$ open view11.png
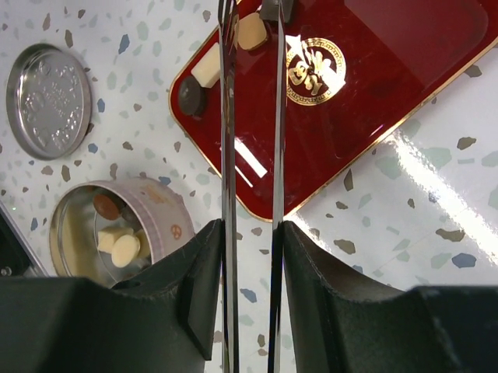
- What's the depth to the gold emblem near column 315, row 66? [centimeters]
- Roughly 25.7 centimetres.
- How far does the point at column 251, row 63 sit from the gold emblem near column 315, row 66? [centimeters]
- Roughly 5.8 centimetres.
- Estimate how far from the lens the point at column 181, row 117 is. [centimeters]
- Roughly 29.2 centimetres.
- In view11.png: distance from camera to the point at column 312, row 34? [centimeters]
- Roughly 25.5 centimetres.
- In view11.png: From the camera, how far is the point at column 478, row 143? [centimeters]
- Roughly 22.2 centimetres.
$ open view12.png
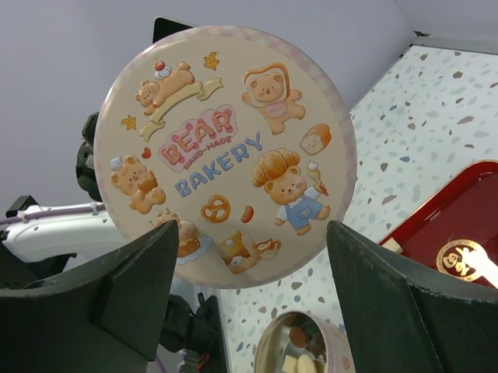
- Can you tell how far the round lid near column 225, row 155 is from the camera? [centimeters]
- Roughly 14.7 centimetres.
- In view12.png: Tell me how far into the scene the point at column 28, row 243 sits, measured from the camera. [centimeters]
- Roughly 37.5 centimetres.
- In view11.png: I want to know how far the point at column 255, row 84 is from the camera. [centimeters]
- Roughly 27.8 centimetres.
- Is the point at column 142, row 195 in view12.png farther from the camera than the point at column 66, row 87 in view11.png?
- No.
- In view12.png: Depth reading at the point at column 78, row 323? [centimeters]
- Roughly 6.5 centimetres.
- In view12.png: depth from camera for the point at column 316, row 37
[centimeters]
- Roughly 67.6 centimetres.
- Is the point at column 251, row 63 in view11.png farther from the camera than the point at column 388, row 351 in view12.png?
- Yes.
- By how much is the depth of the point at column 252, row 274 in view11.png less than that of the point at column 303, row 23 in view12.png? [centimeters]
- 35.5 centimetres.
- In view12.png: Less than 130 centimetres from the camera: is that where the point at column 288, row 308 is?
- Yes.
